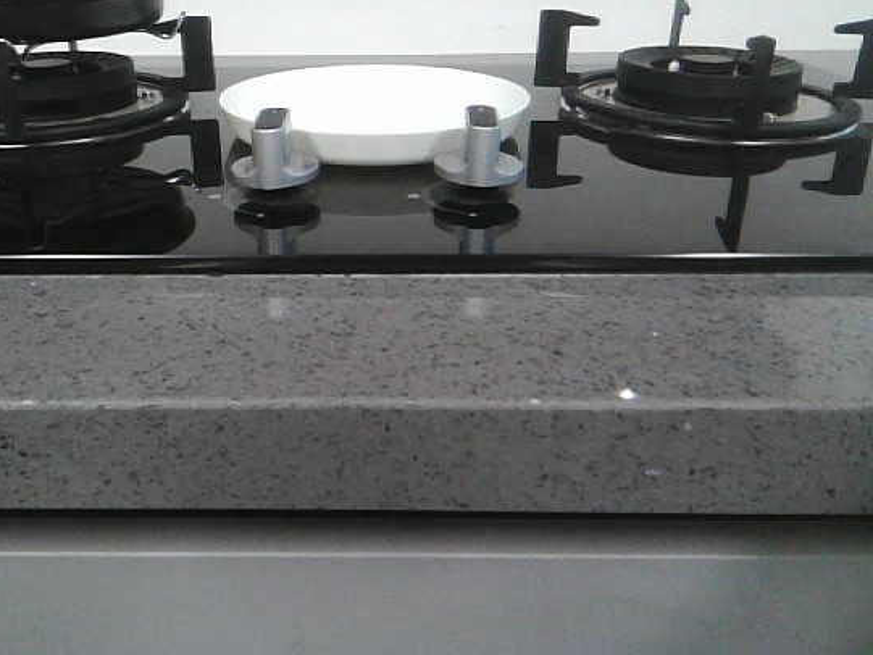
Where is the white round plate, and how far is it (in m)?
(331, 102), 0.556 m
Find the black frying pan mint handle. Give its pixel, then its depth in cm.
(2, 7), 44.0 cm
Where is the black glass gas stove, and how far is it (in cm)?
(149, 162), 83.5 cm
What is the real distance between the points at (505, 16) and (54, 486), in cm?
65.6
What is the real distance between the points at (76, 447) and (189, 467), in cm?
3.4
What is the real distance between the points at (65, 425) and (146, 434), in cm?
2.4
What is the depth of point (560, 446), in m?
0.235
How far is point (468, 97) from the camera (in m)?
0.523
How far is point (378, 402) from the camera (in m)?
0.232
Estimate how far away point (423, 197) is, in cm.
40.9
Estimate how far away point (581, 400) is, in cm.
23.3
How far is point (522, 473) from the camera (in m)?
0.239
